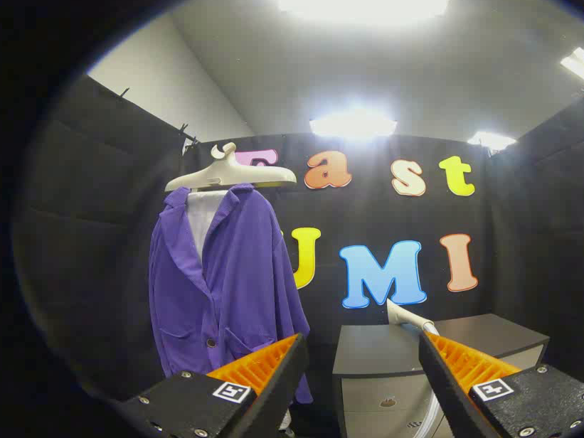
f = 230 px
Along the camera's viewing axis, the purple jacket at (226,286) is 45.4 cm out.
Looking through the camera, the cabinet at (383,385) is about 29.5 cm away.
In the depth comparison of pixel (221,93) and the white garment at (204,214), the closer one is the white garment at (204,214).
